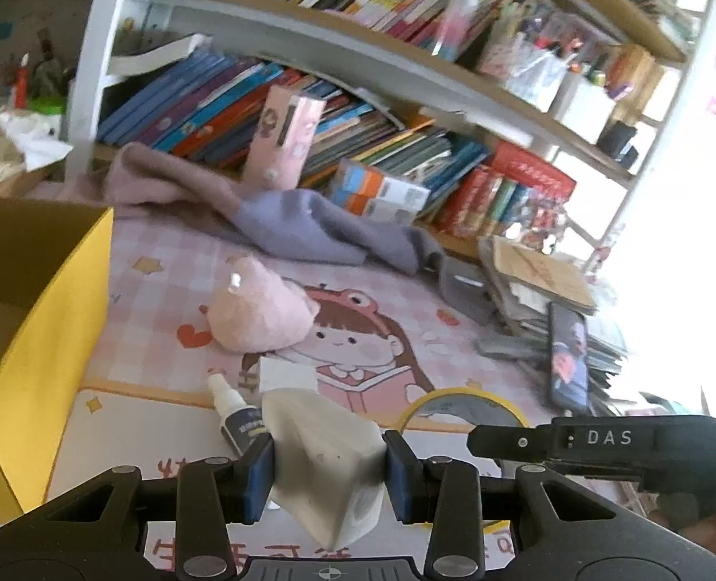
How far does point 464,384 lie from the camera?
1.587 feet

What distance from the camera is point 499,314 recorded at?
676 millimetres

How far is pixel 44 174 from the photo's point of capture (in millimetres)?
505

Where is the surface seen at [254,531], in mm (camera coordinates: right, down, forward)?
(-68, 159, 245)

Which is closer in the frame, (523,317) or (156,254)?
(156,254)

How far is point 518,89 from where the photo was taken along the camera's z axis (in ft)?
1.883

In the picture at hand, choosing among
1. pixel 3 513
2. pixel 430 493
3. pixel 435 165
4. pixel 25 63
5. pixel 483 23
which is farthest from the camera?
pixel 435 165

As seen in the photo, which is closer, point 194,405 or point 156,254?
point 194,405

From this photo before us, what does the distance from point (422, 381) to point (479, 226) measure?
44.9cm

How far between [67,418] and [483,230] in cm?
75.9

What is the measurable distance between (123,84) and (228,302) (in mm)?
490

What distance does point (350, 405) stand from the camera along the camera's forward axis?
15.16 inches

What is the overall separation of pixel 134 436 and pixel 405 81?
29.79 inches

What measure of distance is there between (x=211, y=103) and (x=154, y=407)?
1.636ft

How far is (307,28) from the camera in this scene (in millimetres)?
583

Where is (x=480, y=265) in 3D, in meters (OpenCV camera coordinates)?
(0.225, -0.049, 0.761)

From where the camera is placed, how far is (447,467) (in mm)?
93

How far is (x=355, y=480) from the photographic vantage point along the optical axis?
0.374ft

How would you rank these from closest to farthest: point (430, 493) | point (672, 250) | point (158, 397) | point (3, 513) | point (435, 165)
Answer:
point (430, 493)
point (3, 513)
point (158, 397)
point (435, 165)
point (672, 250)

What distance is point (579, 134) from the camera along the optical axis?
635 mm

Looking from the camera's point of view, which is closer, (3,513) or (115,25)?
(3,513)

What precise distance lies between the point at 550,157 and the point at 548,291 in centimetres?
52.3

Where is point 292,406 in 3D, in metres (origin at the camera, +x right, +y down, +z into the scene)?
(-0.022, 0.038, 0.137)
